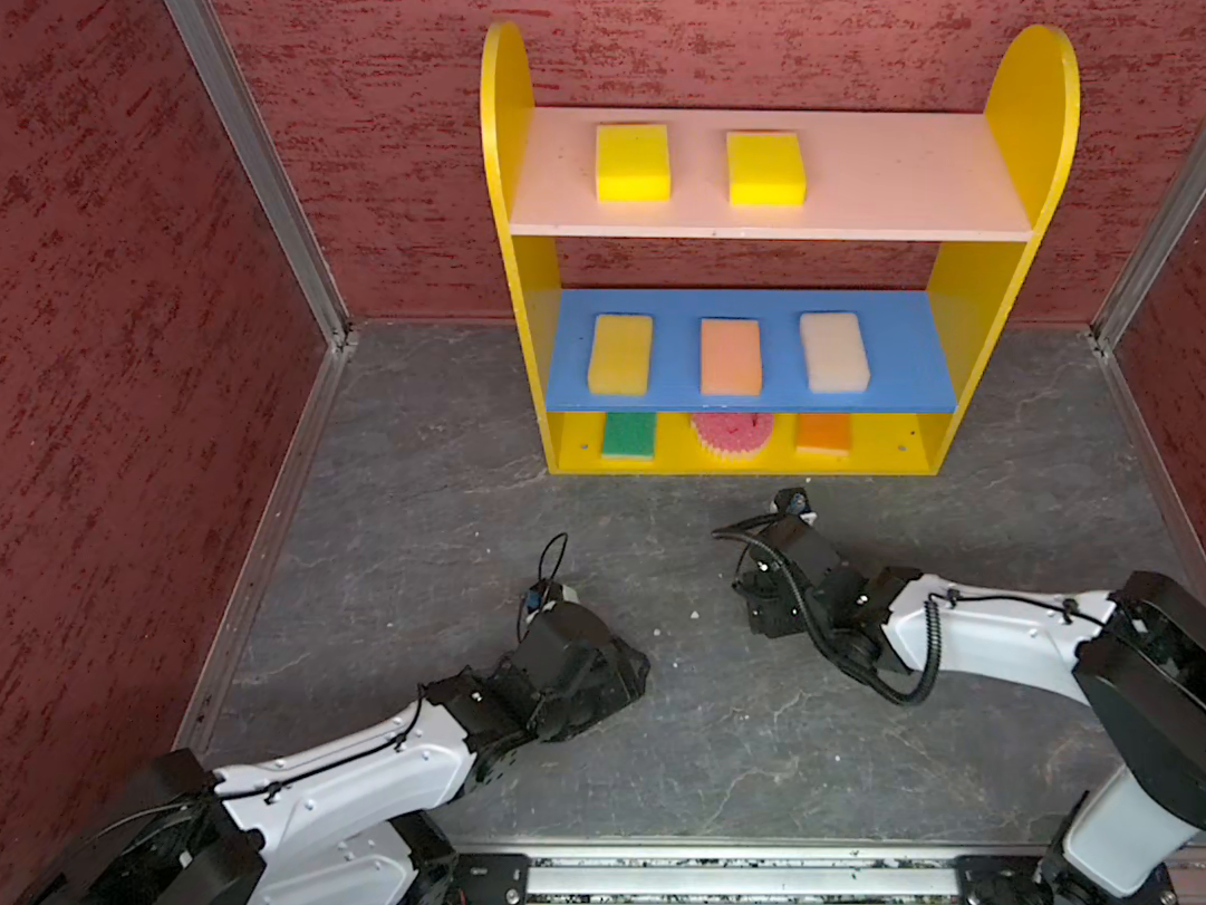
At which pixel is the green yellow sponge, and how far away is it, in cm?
(628, 434), 107.1 cm
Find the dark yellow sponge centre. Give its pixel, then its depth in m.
(620, 359), 0.980 m
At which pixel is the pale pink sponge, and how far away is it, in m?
(836, 349), 0.991 m
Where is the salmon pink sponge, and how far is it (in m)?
(731, 348), 0.983 m
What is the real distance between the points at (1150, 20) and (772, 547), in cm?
75.0
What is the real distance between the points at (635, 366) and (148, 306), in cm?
52.0
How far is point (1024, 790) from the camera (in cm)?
82.2
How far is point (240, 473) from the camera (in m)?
1.025
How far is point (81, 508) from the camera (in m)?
0.752
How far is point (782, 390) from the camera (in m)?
0.968
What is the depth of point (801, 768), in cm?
83.1
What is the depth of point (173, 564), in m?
0.882
